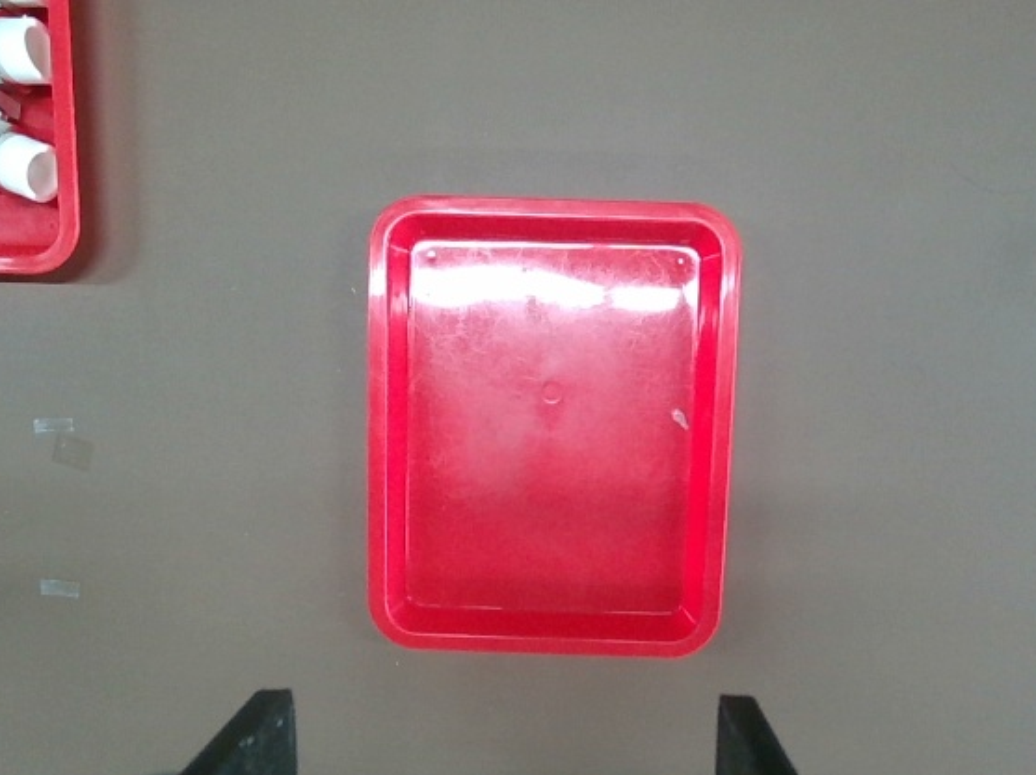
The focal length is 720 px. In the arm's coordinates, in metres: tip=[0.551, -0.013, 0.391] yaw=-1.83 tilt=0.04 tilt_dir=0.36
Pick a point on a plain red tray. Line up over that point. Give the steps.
Plain red tray: at (553, 339)
Spot straight below the gripper: (554, 483)
Offset right in the picture ≈ 0.001 m
Offset up in the picture ≈ 0.111 m
Picture right, in the arm's axes = (cos(yaw), sin(yaw)) = (cos(-1.83), sin(-1.83)) = (-0.256, -0.967)
Picture up, in the arm's axes = (-sin(yaw), cos(yaw)) = (0.967, -0.256)
Move = offset right * picture right + offset up * picture up = 0.001 * (-0.256, -0.967) + 0.111 * (0.967, -0.256) = (0.107, -0.029) m
New position = tip + move = (0.551, -0.013) + (0.107, -0.029) = (0.658, -0.042) m
Length of the move = sqrt(0.107^2 + (-0.029)^2) = 0.111 m
Lined up before moving (within 0.02 m)? 0.111 >= 0.02, so no
